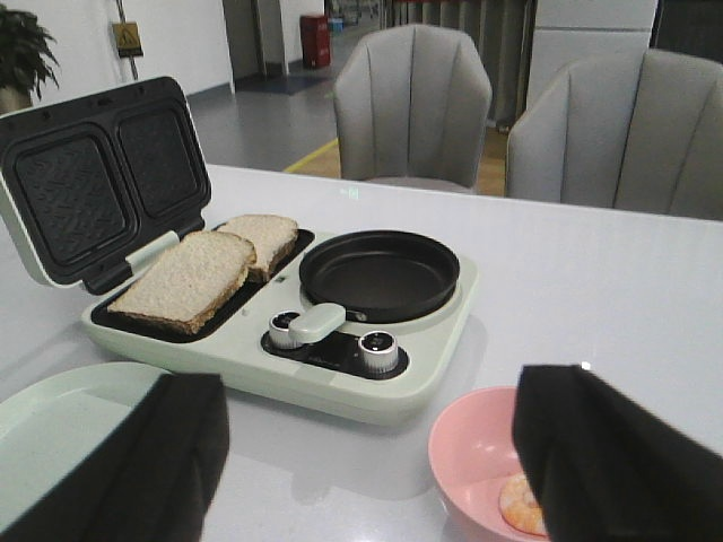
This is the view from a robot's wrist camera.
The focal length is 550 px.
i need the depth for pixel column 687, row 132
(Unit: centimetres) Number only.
116.1

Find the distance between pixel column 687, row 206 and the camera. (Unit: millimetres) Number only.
1163

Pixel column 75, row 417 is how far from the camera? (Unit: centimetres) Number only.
49.3

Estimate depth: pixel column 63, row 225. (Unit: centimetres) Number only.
54.4

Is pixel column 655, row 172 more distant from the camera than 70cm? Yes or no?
yes

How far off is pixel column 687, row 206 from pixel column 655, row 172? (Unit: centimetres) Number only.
10.0

